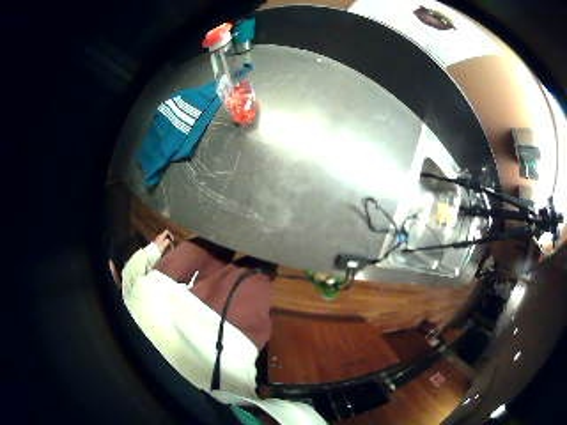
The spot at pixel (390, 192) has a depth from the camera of 40 cm.
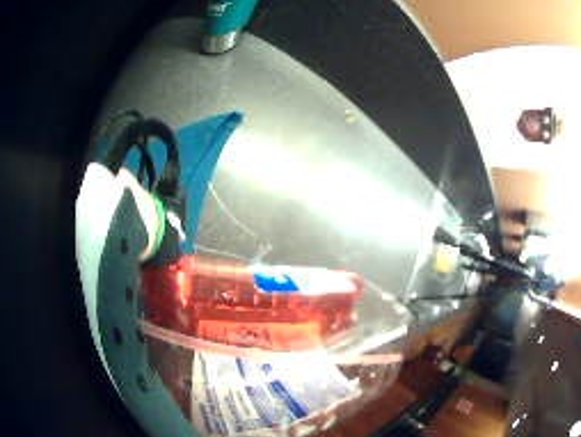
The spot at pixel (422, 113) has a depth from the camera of 26 cm.
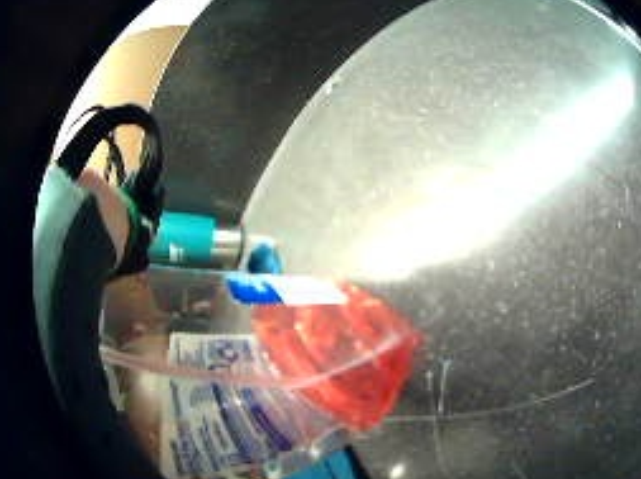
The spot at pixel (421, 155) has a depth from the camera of 11 cm.
